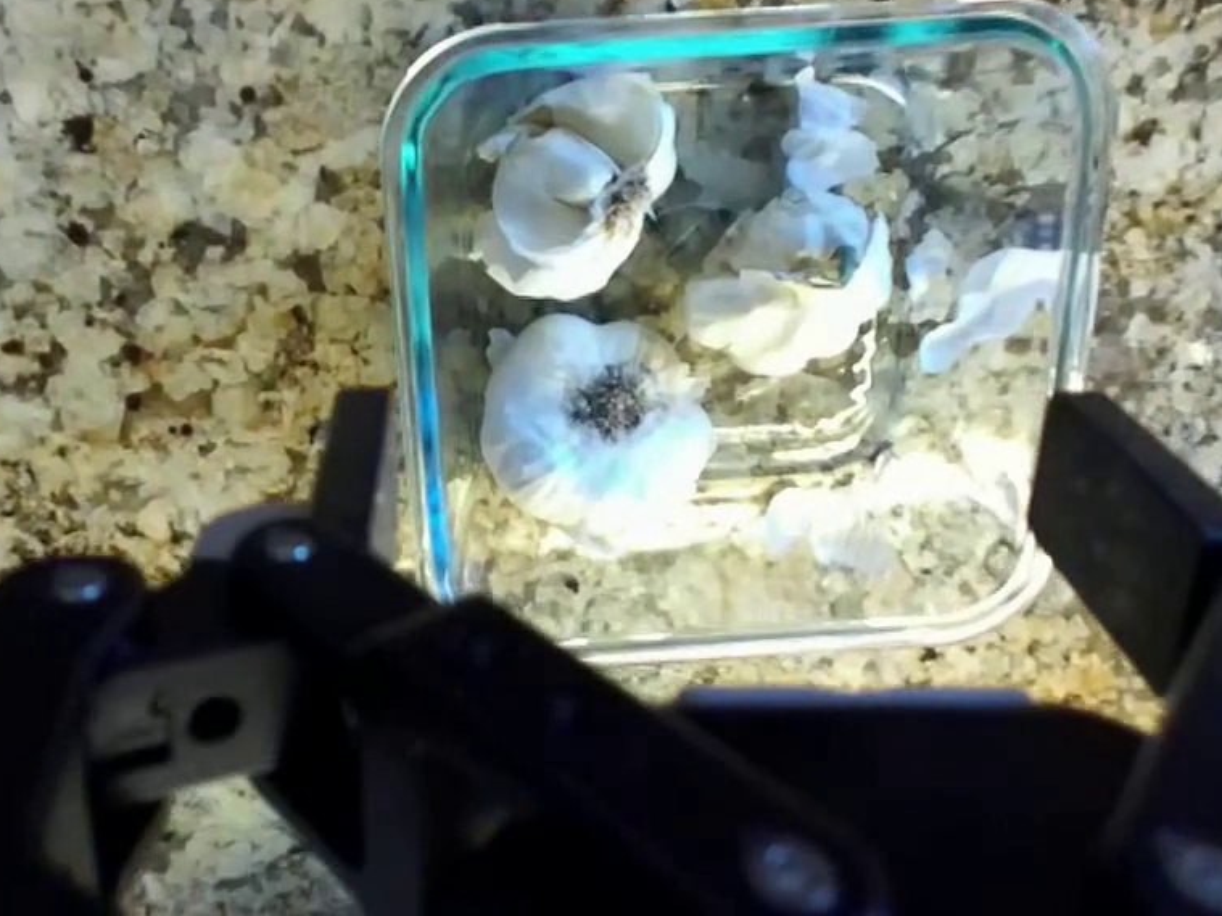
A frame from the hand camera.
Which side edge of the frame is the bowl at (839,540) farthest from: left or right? left
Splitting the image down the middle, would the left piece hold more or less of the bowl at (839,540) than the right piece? less
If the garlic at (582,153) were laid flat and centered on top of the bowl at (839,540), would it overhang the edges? no
